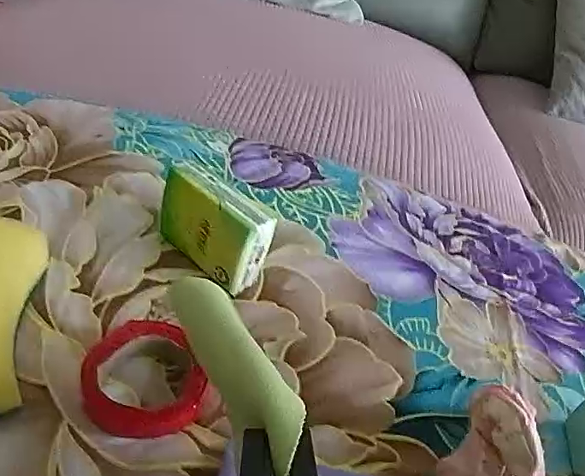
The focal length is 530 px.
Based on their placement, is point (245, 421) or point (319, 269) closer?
point (245, 421)

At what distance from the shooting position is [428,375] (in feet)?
0.871

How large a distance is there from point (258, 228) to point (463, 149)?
0.331 meters

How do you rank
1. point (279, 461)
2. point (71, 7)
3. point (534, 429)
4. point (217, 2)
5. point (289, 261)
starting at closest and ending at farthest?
point (279, 461) < point (534, 429) < point (289, 261) < point (71, 7) < point (217, 2)

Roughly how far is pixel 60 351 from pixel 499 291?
0.894 ft

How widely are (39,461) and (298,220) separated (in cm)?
21.6

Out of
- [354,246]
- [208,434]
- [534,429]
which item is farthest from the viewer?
[354,246]

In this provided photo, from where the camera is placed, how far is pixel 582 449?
23.2cm

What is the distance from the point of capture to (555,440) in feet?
0.817

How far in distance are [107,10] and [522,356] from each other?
600mm

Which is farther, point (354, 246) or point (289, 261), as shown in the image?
point (354, 246)

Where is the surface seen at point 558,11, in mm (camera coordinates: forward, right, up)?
(777, 463, 409)

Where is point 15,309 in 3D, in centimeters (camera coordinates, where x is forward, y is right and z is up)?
(20.9, -12.3, -2.9)

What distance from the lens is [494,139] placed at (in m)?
0.587

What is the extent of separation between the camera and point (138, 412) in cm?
19.7

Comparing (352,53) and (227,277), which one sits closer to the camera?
(227,277)

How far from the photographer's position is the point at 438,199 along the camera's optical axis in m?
0.418

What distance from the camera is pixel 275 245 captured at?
1.039 feet

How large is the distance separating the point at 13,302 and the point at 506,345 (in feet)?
0.892

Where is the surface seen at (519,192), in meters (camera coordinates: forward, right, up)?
(0.520, 0.239, 0.054)

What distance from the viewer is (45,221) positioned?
0.279m

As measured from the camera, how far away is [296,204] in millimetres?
352

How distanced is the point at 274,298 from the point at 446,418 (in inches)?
4.40
